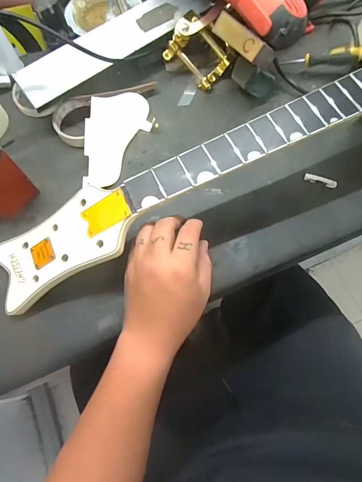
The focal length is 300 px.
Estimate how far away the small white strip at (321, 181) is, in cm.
41.9
